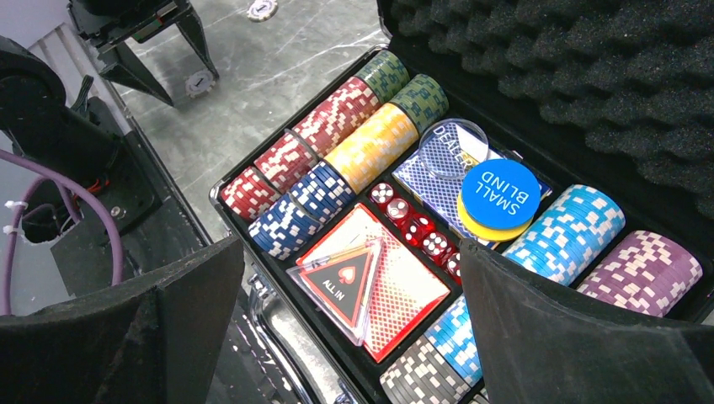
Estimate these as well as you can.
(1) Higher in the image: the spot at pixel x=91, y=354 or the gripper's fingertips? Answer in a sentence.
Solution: The gripper's fingertips are higher in the image.
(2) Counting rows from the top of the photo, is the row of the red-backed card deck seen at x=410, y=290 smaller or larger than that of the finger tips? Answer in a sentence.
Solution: The row number is larger for the red-backed card deck seen at x=410, y=290.
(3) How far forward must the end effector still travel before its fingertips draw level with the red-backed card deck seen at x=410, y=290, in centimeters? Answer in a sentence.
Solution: The along-axis distance from the fingertips to the red-backed card deck seen at x=410, y=290 works out to 2.8 centimeters.
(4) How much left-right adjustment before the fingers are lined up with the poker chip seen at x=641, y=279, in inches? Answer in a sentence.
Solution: The side-to-side move that centers the gripper on the poker chip seen at x=641, y=279 is 6.1 inches right.
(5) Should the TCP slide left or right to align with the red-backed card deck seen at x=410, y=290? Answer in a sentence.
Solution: To center on the red-backed card deck seen at x=410, y=290, the arm must translate right.
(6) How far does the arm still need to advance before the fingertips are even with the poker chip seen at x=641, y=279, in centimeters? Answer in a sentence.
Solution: Projected onto the approach axis, the distance from the fingertips to the poker chip seen at x=641, y=279 comes to 1.2 centimeters.
